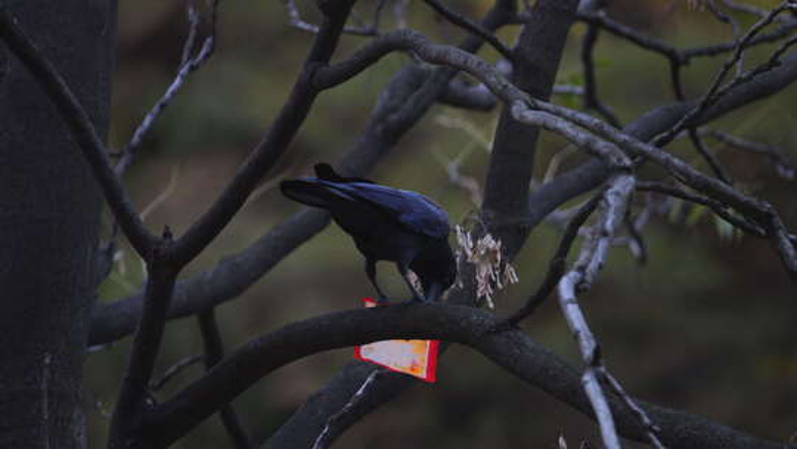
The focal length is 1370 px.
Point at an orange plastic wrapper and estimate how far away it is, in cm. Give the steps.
Position in the image: (402, 355)
Endpoints: (357, 346), (436, 367)
Size in the image = √((436 − 357)² + (367 − 346)²) = 82 px
Real size ≈ 17.3 cm
Depth = focal length × real size / size in the image = 1370 × 17.3 / 82 = 289.0 cm
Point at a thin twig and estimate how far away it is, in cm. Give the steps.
Position in the image: (555, 263)
Endpoints: (499, 330), (599, 192)
Size in the image = √((599 − 499)² + (330 − 192)²) = 170 px
Real size ≈ 29.6 cm
Depth = focal length × real size / size in the image = 1370 × 29.6 / 170 = 238.5 cm
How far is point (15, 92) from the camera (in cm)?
305.8
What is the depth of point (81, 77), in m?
3.124
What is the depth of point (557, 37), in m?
3.264
